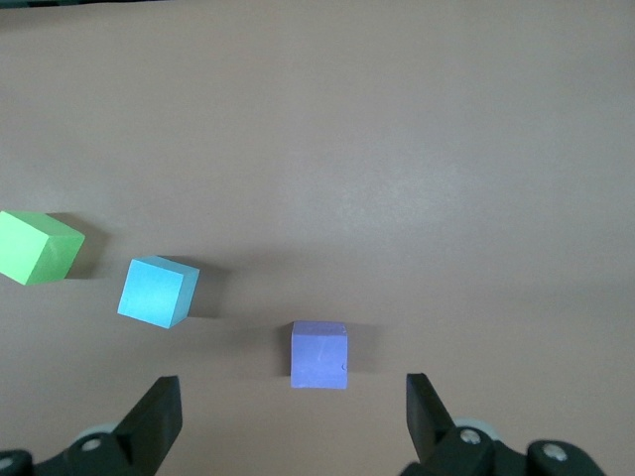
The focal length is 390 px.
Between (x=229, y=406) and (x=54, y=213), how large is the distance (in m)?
0.321

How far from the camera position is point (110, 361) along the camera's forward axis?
0.471m

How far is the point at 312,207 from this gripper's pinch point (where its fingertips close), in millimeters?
315

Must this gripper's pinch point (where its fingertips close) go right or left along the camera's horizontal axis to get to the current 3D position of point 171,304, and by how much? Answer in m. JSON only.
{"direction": "left", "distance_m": 0.147}

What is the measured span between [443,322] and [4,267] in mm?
496

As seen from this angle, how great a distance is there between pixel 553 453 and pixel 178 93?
1.609ft

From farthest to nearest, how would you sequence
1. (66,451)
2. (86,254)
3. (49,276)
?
(86,254) > (49,276) > (66,451)

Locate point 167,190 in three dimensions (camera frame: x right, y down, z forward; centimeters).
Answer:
(-18.5, -5.9, 46.5)

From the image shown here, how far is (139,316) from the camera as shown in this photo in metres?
0.408

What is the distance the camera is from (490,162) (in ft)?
1.503

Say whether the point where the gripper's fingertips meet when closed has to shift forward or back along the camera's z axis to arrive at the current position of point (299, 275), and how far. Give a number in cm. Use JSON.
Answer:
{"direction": "forward", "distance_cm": 30.1}

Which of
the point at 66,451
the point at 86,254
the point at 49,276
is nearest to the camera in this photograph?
the point at 66,451

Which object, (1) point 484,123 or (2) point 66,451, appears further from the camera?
(1) point 484,123

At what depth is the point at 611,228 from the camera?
0.458 m

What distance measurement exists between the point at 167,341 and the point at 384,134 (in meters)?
0.365

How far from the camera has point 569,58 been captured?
0.454 m

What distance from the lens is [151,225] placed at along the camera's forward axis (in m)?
0.467

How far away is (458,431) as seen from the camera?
0.108 metres

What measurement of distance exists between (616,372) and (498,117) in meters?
0.341

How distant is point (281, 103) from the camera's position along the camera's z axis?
0.461 m

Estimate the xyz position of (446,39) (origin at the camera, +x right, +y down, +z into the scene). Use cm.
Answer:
(15.2, -24.0, 45.6)

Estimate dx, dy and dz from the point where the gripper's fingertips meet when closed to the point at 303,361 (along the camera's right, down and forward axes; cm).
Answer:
(-0.7, 7.0, 24.5)

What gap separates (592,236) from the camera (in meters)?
0.458

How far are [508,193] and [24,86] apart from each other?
602 mm

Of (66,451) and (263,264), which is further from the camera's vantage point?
(263,264)

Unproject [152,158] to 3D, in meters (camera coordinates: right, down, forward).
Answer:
(-0.204, -0.099, 0.465)
